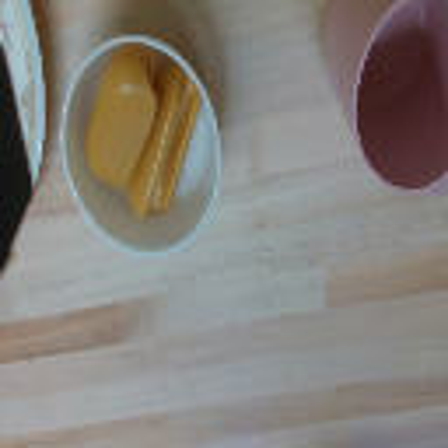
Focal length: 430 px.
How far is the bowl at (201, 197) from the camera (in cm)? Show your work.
Physical size ≈ 11.1 cm
Edge pixels: (64, 145), (218, 145)
Size in pixels = 218 - 64 = 154 px
Distance = focal length × physical size / size in pixels = 430 × 11.1 / 154 = 31.0 cm
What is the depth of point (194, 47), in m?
0.32
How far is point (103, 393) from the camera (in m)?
0.43
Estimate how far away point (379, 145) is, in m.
0.28
